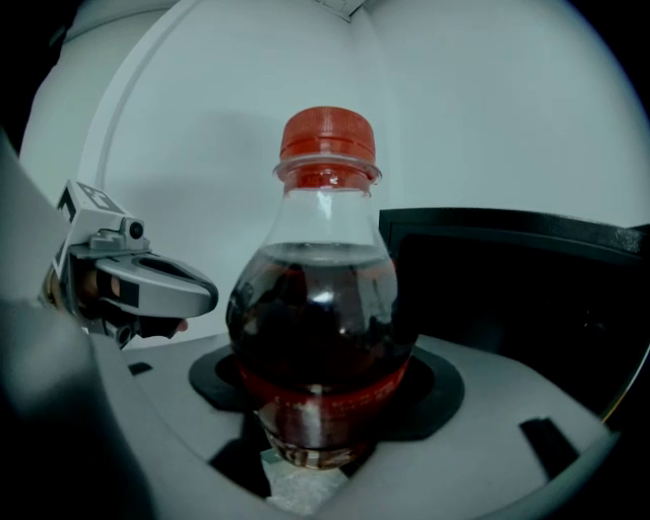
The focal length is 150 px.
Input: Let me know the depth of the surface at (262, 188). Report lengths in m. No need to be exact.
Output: 0.41 metres
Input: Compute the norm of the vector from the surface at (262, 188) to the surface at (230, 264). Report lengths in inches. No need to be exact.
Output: 9 inches
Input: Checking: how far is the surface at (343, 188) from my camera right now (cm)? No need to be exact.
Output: 7 centimetres
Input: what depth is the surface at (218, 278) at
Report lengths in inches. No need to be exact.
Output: 15 inches
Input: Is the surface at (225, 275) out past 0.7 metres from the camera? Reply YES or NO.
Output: NO
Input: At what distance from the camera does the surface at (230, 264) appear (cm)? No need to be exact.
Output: 38 centimetres
